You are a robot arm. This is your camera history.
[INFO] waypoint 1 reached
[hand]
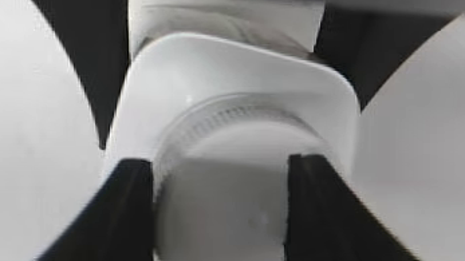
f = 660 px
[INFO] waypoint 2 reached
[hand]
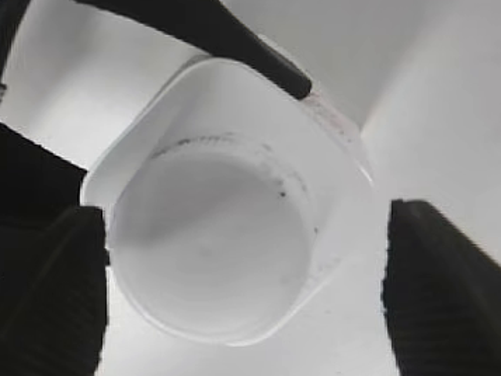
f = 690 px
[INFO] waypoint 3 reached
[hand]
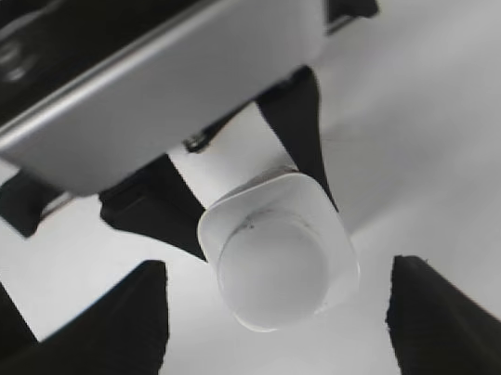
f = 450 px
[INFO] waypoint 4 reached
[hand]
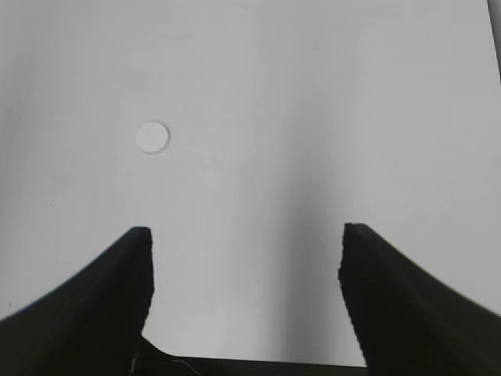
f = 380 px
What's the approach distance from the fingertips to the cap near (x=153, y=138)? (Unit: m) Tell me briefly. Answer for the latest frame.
0.352 m forward.
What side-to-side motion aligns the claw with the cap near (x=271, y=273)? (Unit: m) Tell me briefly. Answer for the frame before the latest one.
Close to 0.003 m to the left.
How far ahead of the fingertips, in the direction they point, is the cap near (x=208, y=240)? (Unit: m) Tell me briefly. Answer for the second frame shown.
It's 0.009 m.
